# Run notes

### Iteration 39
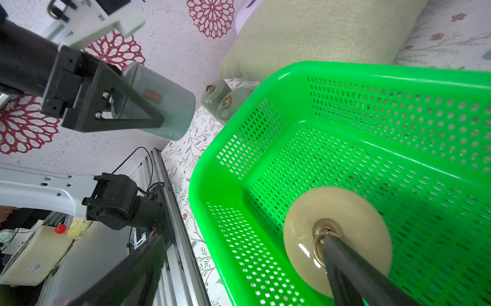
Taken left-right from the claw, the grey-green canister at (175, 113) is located 8.8 cm left.

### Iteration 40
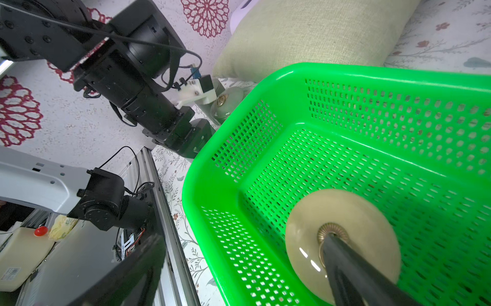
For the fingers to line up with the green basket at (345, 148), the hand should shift 15.3 cm right.

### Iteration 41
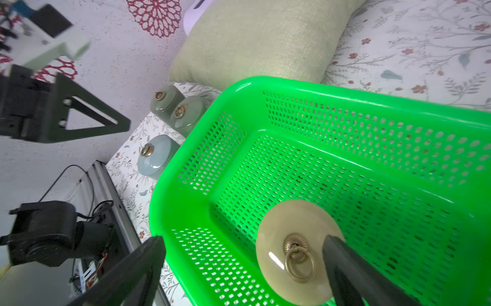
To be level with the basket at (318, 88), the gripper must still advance 16.6 cm.
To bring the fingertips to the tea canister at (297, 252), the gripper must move 4.6 cm right, 5.2 cm down and 3.4 cm forward.
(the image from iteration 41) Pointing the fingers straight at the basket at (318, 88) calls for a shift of 9.4 cm right and 5.6 cm up.
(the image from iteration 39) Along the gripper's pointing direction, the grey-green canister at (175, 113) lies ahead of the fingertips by 15.0 cm.
